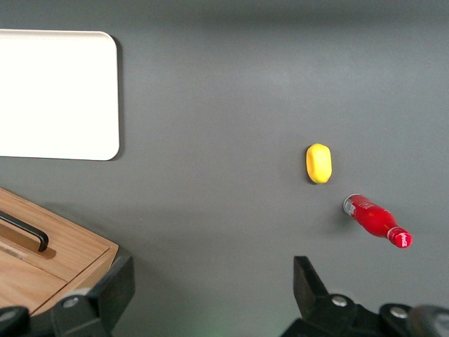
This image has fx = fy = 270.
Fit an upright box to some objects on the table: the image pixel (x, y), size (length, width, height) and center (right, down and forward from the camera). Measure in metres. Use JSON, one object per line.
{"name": "red bottle", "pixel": [375, 219], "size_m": [0.040, 0.037, 0.191], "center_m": [0.263, 0.085, 0.488]}
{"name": "yellow soap bar", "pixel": [318, 156], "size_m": [0.076, 0.043, 0.048], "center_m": [0.189, -0.011, 0.549]}

